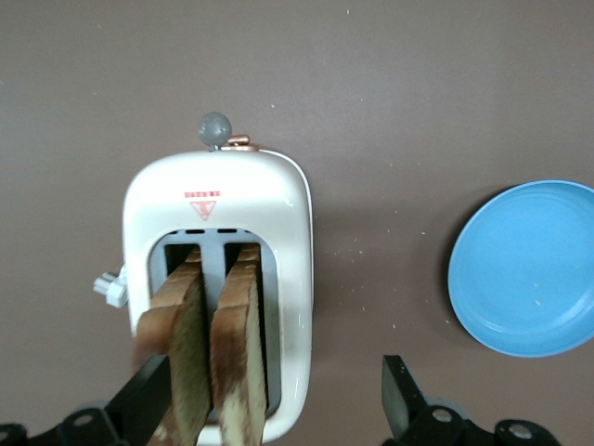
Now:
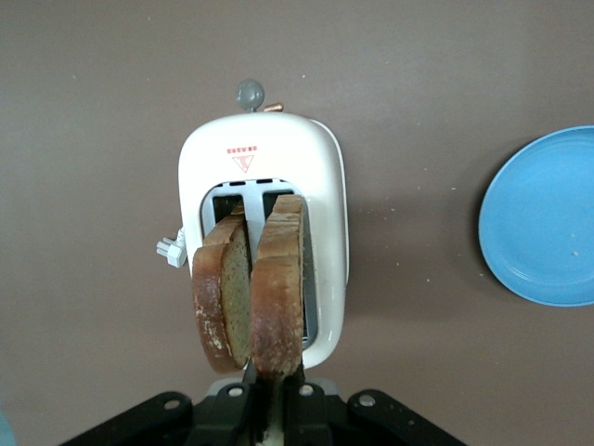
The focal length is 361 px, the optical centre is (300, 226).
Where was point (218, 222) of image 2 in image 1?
[170, 274]
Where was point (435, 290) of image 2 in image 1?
[401, 337]
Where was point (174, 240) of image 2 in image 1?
[115, 276]
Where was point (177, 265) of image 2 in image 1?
[118, 305]
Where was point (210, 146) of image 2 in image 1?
[164, 187]
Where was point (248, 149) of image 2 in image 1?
[209, 194]
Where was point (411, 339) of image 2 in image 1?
[375, 388]
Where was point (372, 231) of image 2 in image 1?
[338, 274]
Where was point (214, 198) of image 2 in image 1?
[167, 246]
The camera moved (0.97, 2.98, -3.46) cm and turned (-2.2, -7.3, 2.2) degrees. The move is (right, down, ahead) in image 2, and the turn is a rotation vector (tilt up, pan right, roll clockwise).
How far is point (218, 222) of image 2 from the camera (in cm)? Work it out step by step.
Match in image 1: (170, 274)
Lens distortion: small
Without the rotation = (170, 274) rotated by (2.2, 7.3, -2.2) degrees = (222, 262)
Parallax in y = 262 - 222 = 40 px
Pixels from centre = 262 - 226 = 36 px
Depth = (focal length * move down - pixels from centre * move ahead) / parallax = (361 * 2.98 - 36 * (-3.46)) / 40 = (1075.78 - (-124.56)) / 40 = 1200.34 / 40 = 30.0 cm
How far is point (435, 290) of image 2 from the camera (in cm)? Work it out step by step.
Match in image 1: (401, 337)
Lens distortion: small
Without the rotation = (401, 337) rotated by (2.2, 7.3, -2.2) degrees = (455, 322)
Parallax in y = 322 - 290 = 32 px
Pixels from centre = 322 - 226 = 96 px
Depth = (focal length * move down - pixels from centre * move ahead) / parallax = (361 * 2.98 - 96 * (-3.46)) / 32 = (1075.78 - (-332.16)) / 32 = 1407.94 / 32 = 44.0 cm
